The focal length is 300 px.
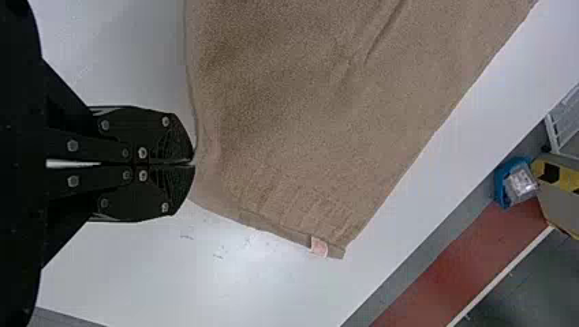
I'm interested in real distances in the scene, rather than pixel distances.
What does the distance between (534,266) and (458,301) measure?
881mm

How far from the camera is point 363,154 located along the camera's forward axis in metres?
0.36

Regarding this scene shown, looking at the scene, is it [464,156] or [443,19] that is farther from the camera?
[464,156]

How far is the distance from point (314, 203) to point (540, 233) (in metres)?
2.95

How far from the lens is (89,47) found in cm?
22.7

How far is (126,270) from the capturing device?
0.31 meters

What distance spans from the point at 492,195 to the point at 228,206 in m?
2.16

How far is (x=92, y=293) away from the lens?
306mm

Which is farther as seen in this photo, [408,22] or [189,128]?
[408,22]

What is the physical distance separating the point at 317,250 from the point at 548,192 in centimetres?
233.2

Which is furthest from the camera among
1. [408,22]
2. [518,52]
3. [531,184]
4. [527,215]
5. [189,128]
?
[527,215]

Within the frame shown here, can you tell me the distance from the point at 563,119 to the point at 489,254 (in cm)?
110.7

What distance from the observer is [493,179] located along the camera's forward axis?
188.5 cm

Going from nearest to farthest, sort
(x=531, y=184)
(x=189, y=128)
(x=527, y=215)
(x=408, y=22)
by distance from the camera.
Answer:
(x=189, y=128)
(x=408, y=22)
(x=531, y=184)
(x=527, y=215)

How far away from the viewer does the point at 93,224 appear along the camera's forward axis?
280mm

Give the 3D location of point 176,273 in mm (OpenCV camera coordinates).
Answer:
(-133, 126, 334)

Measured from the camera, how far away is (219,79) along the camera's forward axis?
0.871 ft

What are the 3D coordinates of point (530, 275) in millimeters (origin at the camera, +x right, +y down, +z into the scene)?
(2150, 1036, 2670)

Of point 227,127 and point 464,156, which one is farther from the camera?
point 464,156

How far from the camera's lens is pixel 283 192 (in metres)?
0.34

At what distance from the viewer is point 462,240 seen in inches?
80.44

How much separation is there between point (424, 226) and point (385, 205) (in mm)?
99

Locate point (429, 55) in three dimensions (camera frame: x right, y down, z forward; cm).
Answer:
(15.8, -12.5, 34.4)
